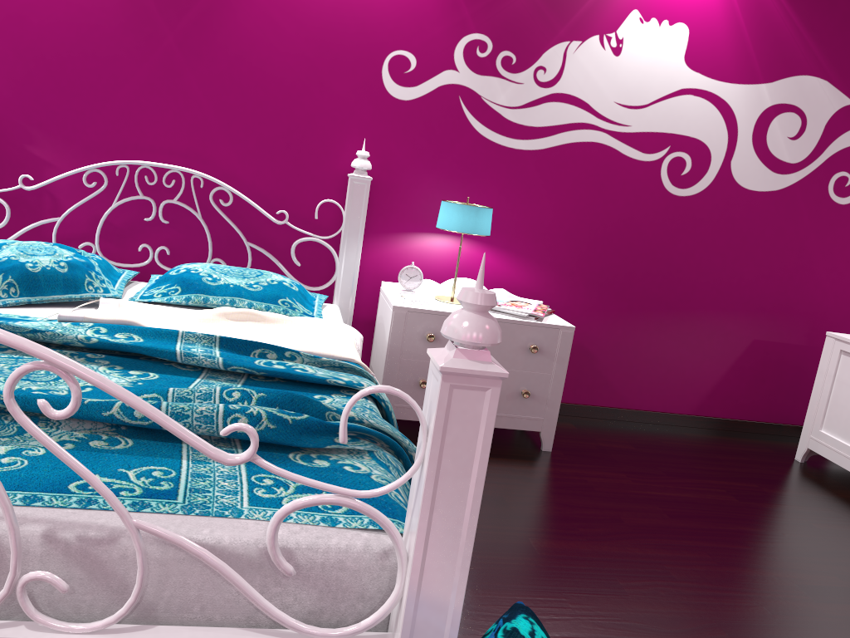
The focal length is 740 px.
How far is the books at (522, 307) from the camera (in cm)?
308.7
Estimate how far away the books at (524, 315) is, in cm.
309.6
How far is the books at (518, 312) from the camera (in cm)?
308.7
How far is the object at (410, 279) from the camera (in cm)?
308.6
